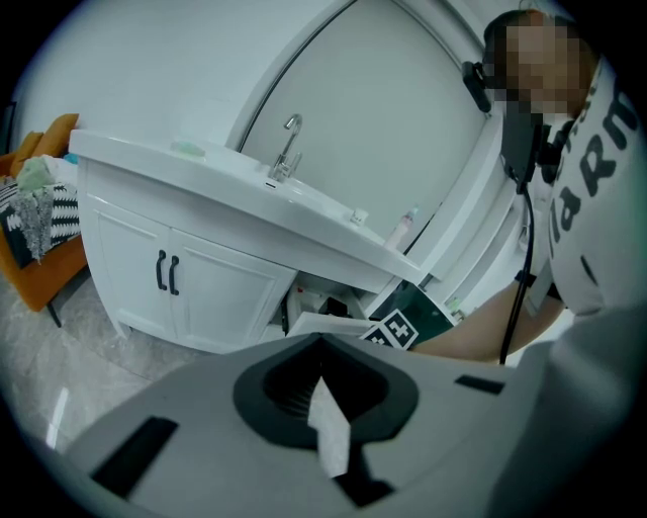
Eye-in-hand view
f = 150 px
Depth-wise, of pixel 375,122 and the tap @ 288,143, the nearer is the tap @ 288,143.
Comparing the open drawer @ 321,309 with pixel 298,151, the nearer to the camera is the open drawer @ 321,309.
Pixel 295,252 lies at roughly 32.3 cm from the camera.
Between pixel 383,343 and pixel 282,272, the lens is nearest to pixel 383,343.
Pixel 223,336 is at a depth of 42.9 cm.
